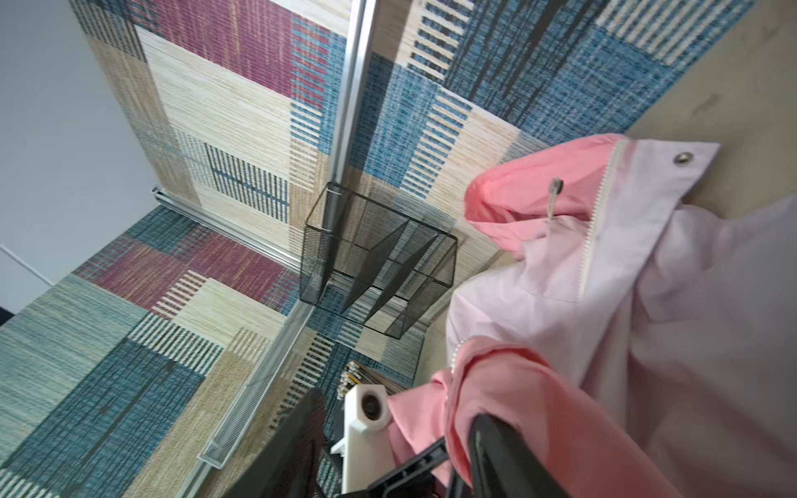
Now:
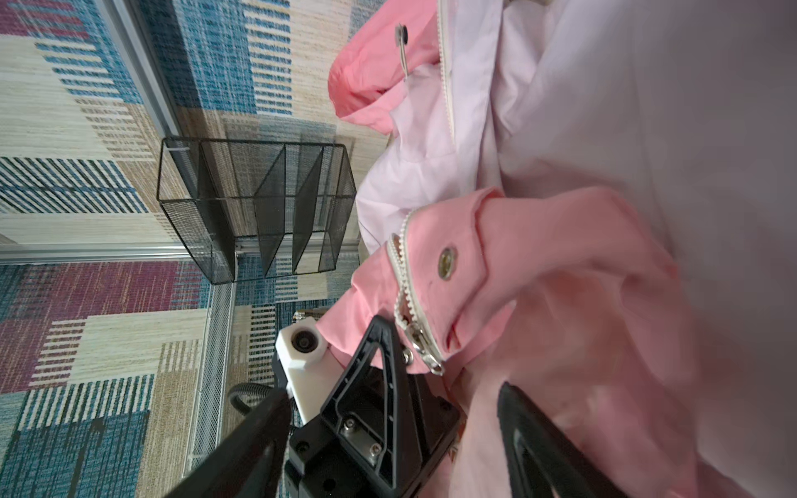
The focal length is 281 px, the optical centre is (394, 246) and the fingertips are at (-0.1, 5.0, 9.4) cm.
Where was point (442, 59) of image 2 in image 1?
[593, 222]
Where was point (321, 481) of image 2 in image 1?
out of view
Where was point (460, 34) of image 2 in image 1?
[619, 210]
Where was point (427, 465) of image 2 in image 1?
out of view
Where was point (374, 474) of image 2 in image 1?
out of view
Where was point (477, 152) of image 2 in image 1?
[607, 321]
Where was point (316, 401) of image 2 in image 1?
[363, 472]
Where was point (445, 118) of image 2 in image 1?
[577, 271]
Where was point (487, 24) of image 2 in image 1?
[652, 214]
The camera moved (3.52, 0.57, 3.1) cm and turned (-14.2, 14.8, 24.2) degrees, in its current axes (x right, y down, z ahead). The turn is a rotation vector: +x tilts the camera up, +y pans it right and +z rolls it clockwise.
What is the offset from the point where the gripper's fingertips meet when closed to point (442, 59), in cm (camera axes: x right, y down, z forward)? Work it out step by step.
Match in image 1: (593, 222)
Lens distortion: small, but non-square pixels can throw off triangulation
Depth by eye ≈ 23.7 cm
Right of the camera ≈ 4.1 cm
Down from the camera ≈ -14.8 cm
Offset = (right, down, depth) − fingertips = (4.1, -14.8, 23.7) − (-0.1, 5.0, 9.4) = (4.2, -19.8, 14.3) cm
Between the fingers? no
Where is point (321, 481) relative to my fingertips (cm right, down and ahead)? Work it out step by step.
Match in image 1: out of view, so can't triangulate
Depth by eye ≈ 15.4 cm
Right of the camera ≈ -4.0 cm
Down from the camera ≈ 12.1 cm
Offset = (right, down, depth) − fingertips = (-4.0, 12.1, 15.4) − (-0.1, 5.0, 9.4) = (-3.9, 7.1, 6.0) cm
Between the fingers? no
